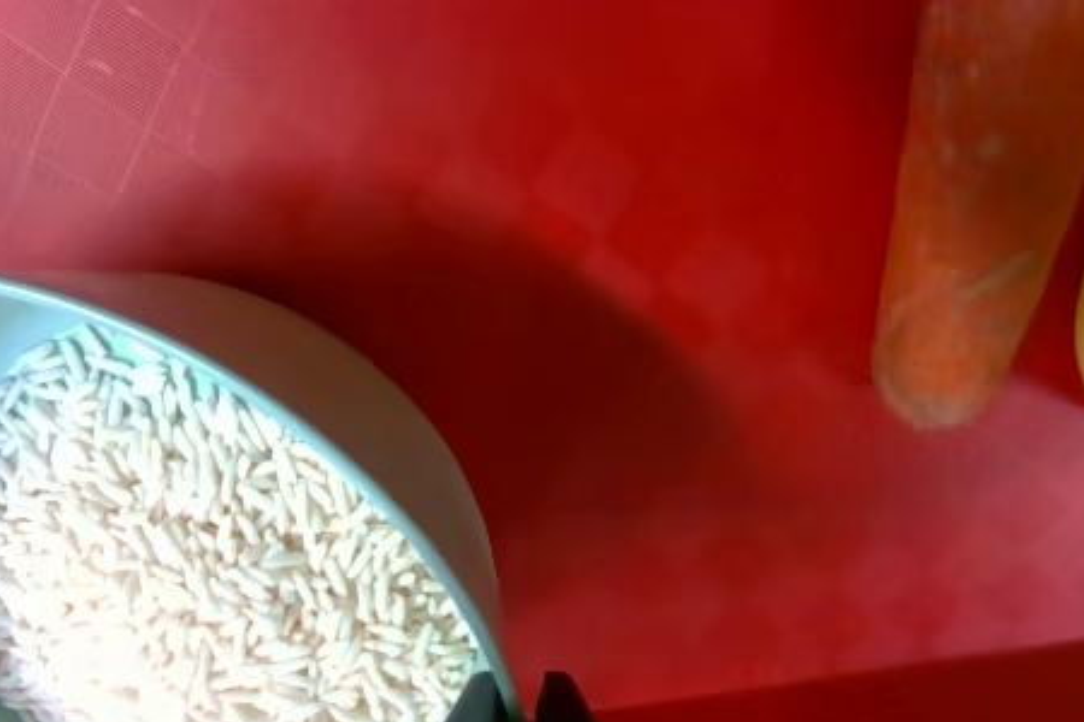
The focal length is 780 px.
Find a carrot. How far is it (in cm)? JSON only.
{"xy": [1022, 68], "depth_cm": 8.9}
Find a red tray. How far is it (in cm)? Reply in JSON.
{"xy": [557, 191], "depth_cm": 11.7}
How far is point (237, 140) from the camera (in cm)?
11.3
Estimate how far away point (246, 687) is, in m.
0.13
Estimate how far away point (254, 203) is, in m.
0.12
